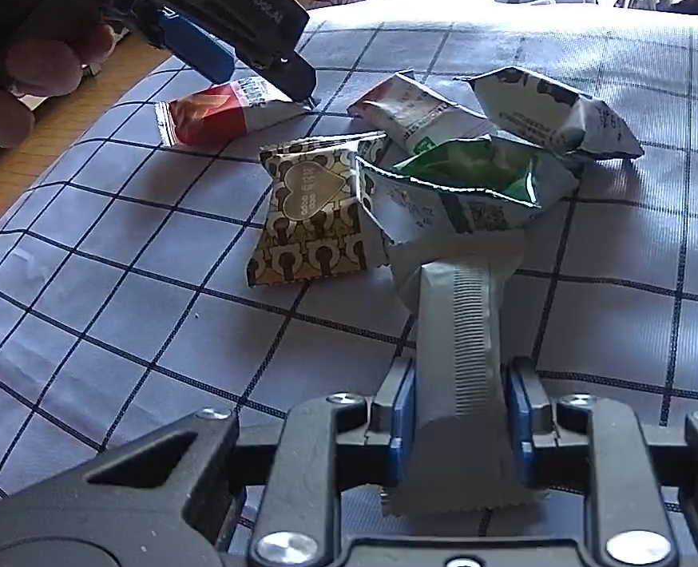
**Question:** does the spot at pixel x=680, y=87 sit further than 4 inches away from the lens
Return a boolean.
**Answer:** true

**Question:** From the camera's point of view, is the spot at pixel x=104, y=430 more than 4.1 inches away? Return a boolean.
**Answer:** true

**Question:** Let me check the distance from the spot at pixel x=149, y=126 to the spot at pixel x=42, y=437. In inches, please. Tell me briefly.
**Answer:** Roughly 7.0 inches.

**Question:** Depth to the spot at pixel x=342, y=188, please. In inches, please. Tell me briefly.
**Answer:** I'd estimate 8.1 inches.

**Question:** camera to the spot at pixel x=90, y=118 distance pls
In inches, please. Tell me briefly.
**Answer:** It's roughly 72.4 inches from the lens.

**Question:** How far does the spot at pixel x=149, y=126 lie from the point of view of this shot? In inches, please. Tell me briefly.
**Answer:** Looks like 12.1 inches.

